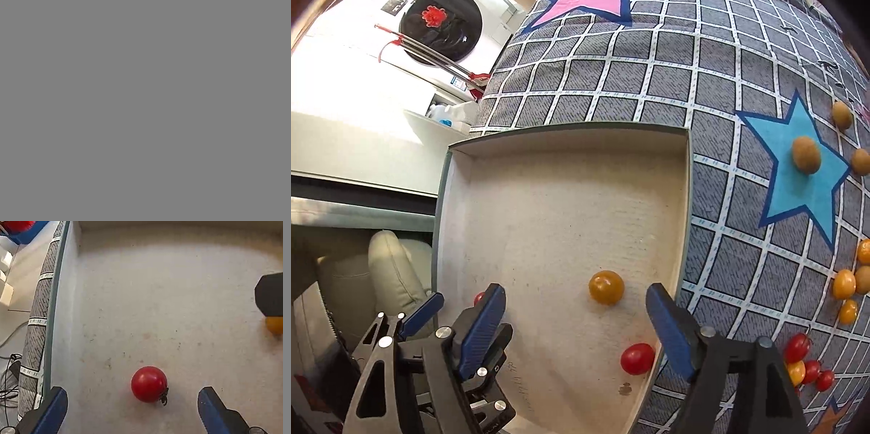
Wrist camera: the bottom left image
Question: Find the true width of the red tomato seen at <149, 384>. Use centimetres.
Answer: 2.4 cm

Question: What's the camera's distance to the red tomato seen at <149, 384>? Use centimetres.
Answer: 12.4 cm

